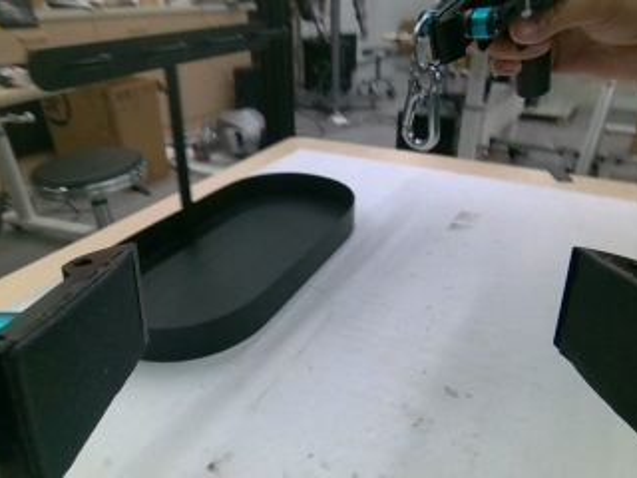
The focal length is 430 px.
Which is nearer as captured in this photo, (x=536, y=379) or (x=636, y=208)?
(x=536, y=379)

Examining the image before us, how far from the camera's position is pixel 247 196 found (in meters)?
0.517

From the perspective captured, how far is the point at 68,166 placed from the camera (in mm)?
1231

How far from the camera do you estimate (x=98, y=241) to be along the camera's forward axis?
475mm

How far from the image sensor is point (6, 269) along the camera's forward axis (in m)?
1.668

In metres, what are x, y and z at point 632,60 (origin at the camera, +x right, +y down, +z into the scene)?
(0.209, -0.119, 0.292)

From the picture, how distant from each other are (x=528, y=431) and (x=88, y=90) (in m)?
2.245

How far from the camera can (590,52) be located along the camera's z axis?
298 millimetres

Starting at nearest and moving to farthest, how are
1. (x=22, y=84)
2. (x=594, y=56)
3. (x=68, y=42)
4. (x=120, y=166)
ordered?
(x=594, y=56) < (x=120, y=166) < (x=22, y=84) < (x=68, y=42)

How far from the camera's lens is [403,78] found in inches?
145.65

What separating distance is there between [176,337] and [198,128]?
2906 millimetres

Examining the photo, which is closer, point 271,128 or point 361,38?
point 271,128

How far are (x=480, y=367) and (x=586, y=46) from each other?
0.228 metres

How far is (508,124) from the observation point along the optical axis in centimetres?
268.5

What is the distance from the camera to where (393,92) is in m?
3.681

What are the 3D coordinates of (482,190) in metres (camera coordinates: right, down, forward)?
(0.204, -0.061, 0.542)

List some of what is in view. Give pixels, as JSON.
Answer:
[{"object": "snap hook", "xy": [423, 98]}]

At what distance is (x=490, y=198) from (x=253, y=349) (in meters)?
0.353
